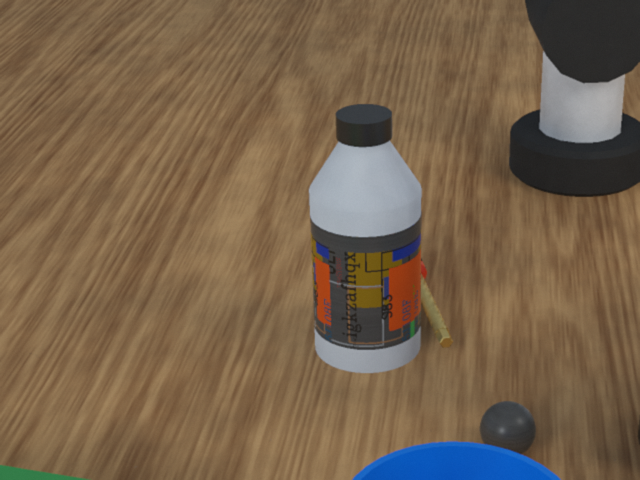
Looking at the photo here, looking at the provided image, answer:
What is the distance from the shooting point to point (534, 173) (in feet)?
2.946

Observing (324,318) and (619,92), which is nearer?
(324,318)

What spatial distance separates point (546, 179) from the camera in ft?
2.928

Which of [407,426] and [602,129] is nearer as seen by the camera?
[407,426]

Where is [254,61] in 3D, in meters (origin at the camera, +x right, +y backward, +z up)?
(-0.063, -1.190, 0.171)

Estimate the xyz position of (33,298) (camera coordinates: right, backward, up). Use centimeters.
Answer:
(-18.0, -78.3, -3.7)

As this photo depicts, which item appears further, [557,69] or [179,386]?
[557,69]

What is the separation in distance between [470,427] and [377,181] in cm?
13.7

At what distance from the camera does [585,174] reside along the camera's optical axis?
0.880 metres

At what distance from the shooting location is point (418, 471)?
493mm

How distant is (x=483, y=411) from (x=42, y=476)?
0.231 metres

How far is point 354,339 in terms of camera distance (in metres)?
0.685

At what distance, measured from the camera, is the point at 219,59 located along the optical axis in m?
1.199

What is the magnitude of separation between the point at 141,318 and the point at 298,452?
6.72 inches

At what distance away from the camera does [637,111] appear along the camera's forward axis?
104.0cm

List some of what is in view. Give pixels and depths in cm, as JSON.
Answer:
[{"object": "ball", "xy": [508, 427], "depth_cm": 60.5}]

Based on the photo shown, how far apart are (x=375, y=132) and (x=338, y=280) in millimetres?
84

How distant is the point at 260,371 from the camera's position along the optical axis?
69.9 centimetres
